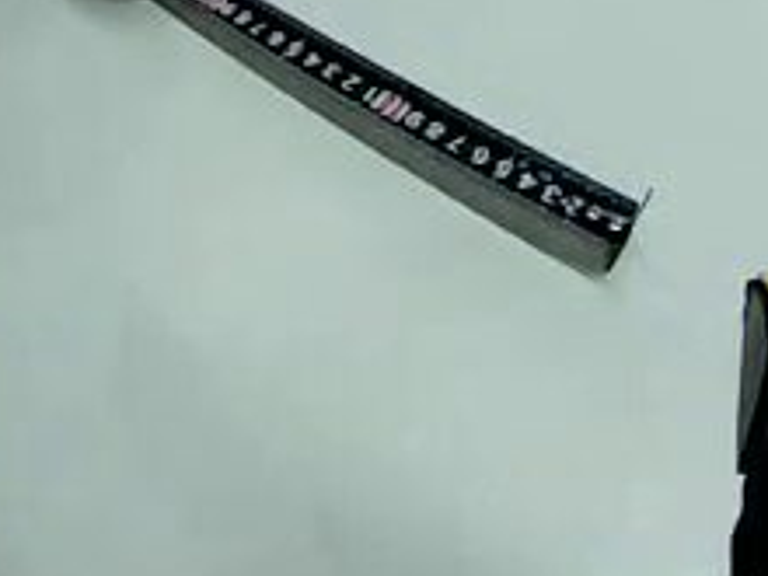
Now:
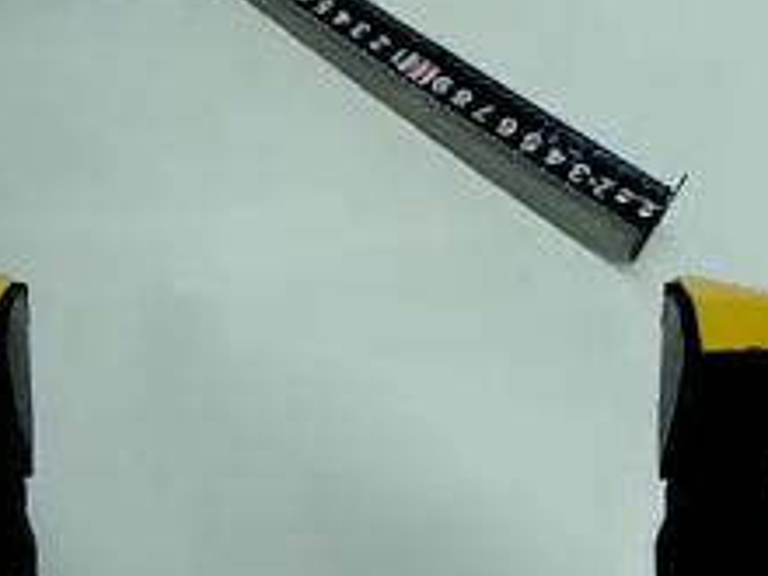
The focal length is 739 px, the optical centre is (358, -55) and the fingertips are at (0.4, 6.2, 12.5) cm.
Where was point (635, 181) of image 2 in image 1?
[604, 198]
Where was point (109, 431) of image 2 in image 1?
[84, 450]
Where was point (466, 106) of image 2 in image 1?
[439, 139]
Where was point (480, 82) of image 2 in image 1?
[450, 114]
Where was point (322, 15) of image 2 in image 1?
[293, 58]
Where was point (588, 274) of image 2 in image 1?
[564, 288]
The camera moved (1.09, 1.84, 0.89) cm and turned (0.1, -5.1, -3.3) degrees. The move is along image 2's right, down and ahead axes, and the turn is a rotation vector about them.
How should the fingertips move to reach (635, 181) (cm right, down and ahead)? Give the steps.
In image 1: (604, 198)
Lens distortion: too large to triangulate
Estimated depth: about 22.3 cm
Right of the camera: about 9.2 cm
Down from the camera: about 7.8 cm
Offset = (right, down, depth) - fingertips = (9.2, 7.8, 22.3) - (0.4, 6.2, 12.5) = (8.8, 1.6, 9.8) cm
If I closed now, would that point be between the fingertips? no
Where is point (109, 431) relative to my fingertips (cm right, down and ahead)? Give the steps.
In image 1: (84, 450)
Lens distortion: too large to triangulate
Estimated depth: about 16.3 cm
Right of the camera: about -6.8 cm
Down from the camera: about 13.4 cm
Offset = (right, down, depth) - fingertips = (-6.8, 13.4, 16.3) - (0.4, 6.2, 12.5) = (-7.2, 7.2, 3.8) cm
If I closed now, would that point be between the fingertips? no
